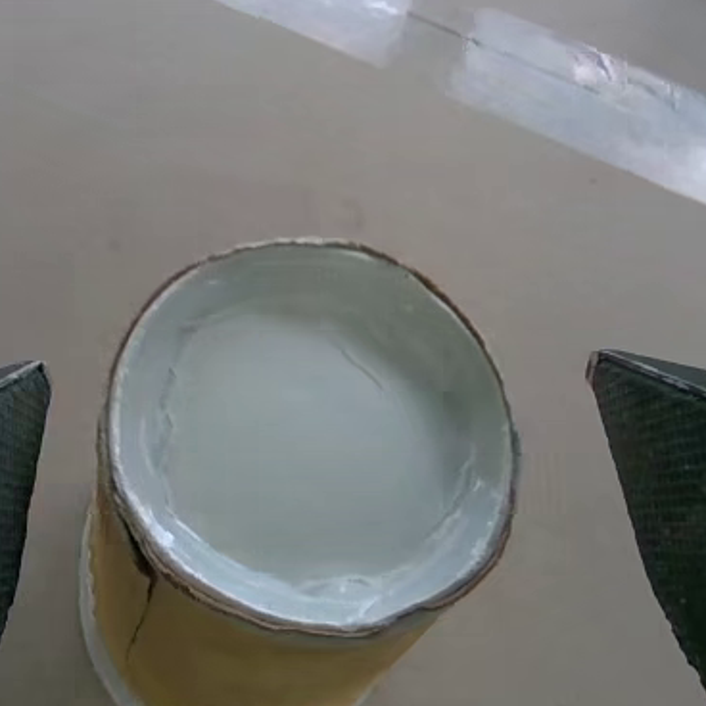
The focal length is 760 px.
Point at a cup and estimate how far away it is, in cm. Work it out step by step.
Pixel: (298, 472)
Endpoints: (98, 475), (506, 540)
Apparent size = √((506 − 98)² + (540 − 475)²) = 413 px
True size ≈ 4.8 cm
Depth = focal length × true size ÷ apparent size = 760 × 4.8 ÷ 413 = 8.8 cm
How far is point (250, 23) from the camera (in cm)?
22.7
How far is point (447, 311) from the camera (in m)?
0.103
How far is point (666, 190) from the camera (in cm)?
20.8
